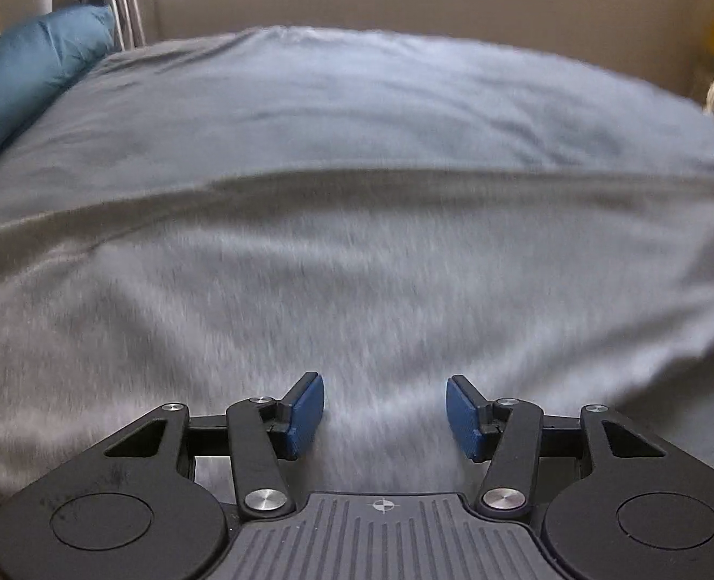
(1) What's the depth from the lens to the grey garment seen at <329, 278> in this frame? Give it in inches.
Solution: 8.7 inches.
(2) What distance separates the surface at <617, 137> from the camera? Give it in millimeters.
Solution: 420 millimeters.
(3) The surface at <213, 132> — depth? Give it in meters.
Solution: 0.369 meters.
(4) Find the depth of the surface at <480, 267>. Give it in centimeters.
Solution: 22.9 centimeters.
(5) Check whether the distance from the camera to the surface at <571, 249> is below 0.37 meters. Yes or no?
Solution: Yes.
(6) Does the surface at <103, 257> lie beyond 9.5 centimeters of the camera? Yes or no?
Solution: Yes.
